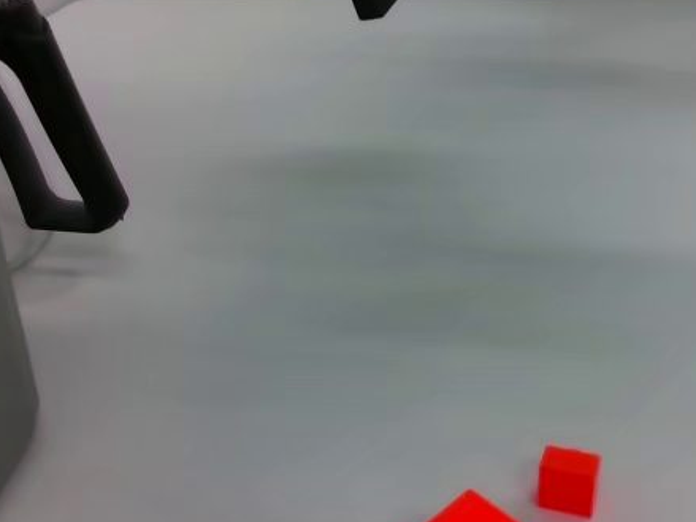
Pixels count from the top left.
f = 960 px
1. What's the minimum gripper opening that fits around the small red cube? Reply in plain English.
0.6 inches or so.
